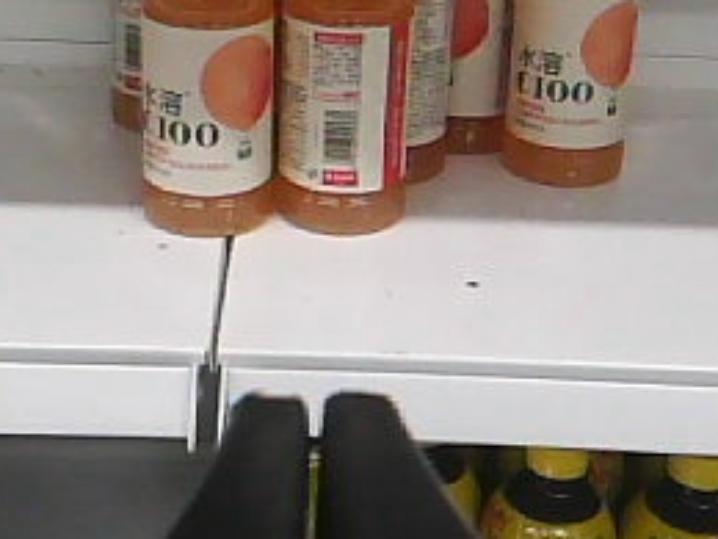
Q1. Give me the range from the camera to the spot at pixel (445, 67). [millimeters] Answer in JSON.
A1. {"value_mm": 689}

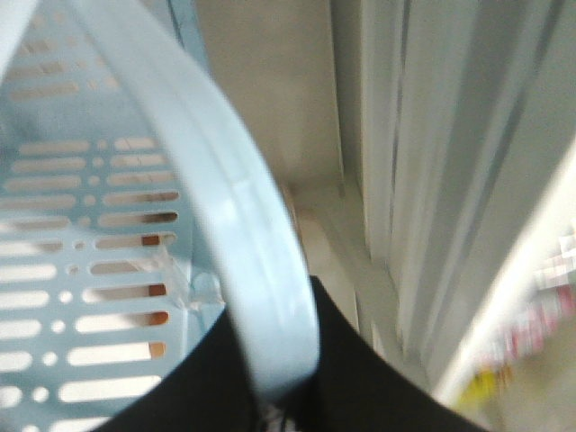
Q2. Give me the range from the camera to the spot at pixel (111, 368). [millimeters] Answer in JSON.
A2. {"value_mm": 232}

